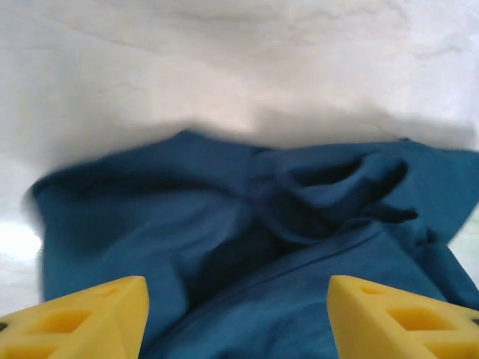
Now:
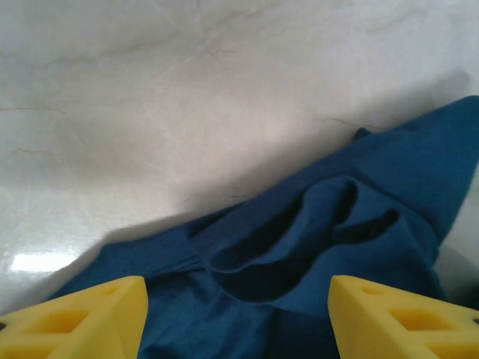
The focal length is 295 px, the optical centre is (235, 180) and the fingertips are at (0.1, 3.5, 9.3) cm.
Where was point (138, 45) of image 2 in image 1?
[243, 18]
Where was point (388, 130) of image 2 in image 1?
[423, 144]
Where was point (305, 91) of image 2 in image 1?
[358, 93]
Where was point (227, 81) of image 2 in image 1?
[302, 68]
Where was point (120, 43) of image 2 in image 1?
[232, 13]
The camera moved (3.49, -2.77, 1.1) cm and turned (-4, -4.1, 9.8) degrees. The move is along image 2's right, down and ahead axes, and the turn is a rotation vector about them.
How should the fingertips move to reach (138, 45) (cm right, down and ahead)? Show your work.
Match in image 1: (243, 18)
Lens distortion: small
Without the rotation = (243, 18) rotated by (4, 4.1, -9.8) degrees = (234, -11)
Disparity in x = 234 - 138 = 96 px
Pixels from centre = 234 - 235 = -1 px
Depth = (focal length * move right - pixels from centre * move ahead) / disparity = (295 * 3.49 - (-1) * 1.1) / 96 = (1029.55 - (-1.1)) / 96 = 1030.65 / 96 = 10.7 cm
Right of the camera = (x - centre x) * depth / focal length = (138 - 235) * 10.7 / 295 = -3.5 cm
Down from the camera = (y - centre y) * depth / focal length = (45 - 180) * 10.7 / 295 = -4.9 cm
From the fingertips = (right, down, depth) - fingertips = (-3.5, -4.9, 10.7) - (0.1, 3.5, 9.3) = (-3.6, -8.4, 1.4) cm
Between the fingers? no
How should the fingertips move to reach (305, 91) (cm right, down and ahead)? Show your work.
Match in image 1: (358, 93)
Lens distortion: small
Without the rotation = (358, 93) rotated by (4, 4.1, -9.8) degrees = (367, 44)
Disparity in x = 367 - 305 = 62 px
Pixels from centre = 367 - 235 = 132 px
Depth = (focal length * move right - pixels from centre * move ahead) / disparity = (295 * 3.49 - 132 * 1.1) / 62 = (1029.55 - 145.2) / 62 = 884.35 / 62 = 14.3 cm
Right of the camera = (x - centre x) * depth / focal length = (305 - 235) * 14.3 / 295 = 3.4 cm
Down from the camera = (y - centre y) * depth / focal length = (91 - 180) * 14.3 / 295 = -4.3 cm
From the fingertips = (right, down, depth) - fingertips = (3.4, -4.3, 14.3) - (0.1, 3.5, 9.3) = (3.3, -7.8, 5.0) cm
Between the fingers? no
